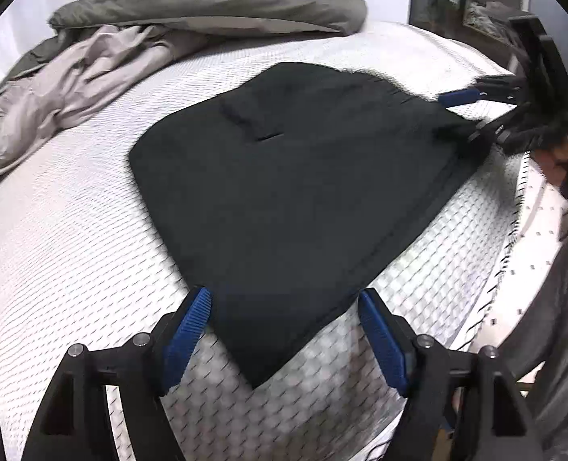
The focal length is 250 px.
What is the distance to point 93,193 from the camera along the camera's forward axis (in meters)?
0.278

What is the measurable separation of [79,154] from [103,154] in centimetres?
11.8

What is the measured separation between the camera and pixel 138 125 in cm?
41.2

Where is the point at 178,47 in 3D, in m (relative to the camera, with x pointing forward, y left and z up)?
(0.572, 0.335, 0.578)

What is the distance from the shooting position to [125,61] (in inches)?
19.66

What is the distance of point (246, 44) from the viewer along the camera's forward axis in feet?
2.040

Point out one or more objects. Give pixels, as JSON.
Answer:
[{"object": "rumpled grey duvet", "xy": [89, 65]}, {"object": "folded black pants", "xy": [302, 174]}, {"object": "bed", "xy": [69, 222]}]

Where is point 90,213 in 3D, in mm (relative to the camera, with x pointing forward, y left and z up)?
(253, 255, 22)

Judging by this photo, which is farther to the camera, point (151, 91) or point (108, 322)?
point (151, 91)

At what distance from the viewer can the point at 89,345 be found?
15.3 centimetres

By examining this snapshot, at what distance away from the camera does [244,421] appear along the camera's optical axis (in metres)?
0.124

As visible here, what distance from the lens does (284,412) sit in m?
0.127

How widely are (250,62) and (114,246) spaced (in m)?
0.579

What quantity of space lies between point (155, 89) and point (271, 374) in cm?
70.1

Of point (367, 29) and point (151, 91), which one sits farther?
point (367, 29)

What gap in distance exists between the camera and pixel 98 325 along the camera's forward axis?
0.165 m

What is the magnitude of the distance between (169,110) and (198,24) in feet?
1.171

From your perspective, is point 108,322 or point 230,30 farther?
point 230,30
